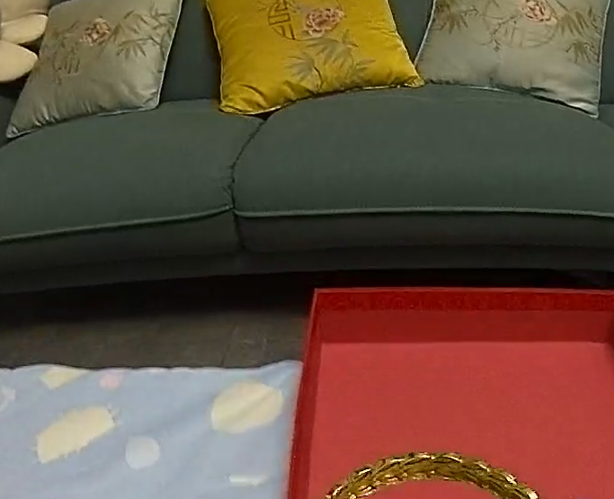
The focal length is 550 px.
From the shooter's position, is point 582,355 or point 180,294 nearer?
point 582,355

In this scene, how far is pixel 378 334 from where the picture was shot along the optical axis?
1.366ft

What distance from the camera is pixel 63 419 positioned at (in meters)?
0.382

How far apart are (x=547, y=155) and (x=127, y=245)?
718mm

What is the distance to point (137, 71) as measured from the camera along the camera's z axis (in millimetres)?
1184

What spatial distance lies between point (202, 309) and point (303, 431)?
93.1 centimetres

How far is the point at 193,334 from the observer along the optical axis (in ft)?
3.723

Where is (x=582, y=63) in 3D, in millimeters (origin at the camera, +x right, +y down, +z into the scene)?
(577, -447, 1094)

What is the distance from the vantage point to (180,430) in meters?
0.361

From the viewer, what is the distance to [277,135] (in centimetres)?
98.3

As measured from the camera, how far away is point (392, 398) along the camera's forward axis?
1.204 ft

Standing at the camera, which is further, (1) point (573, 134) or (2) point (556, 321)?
(1) point (573, 134)

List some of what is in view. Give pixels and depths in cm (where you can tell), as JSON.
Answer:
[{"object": "green sofa", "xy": [433, 171], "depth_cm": 86.2}, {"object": "gold open-cuff bracelet", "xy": [433, 474]}, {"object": "red tray", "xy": [487, 397], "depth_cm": 35.8}]

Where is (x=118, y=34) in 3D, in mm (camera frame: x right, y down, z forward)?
(-459, -518, 1199)

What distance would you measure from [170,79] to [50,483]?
112.9 cm

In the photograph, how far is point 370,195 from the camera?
867mm

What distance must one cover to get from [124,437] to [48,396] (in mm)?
96

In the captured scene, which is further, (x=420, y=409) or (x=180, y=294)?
(x=180, y=294)
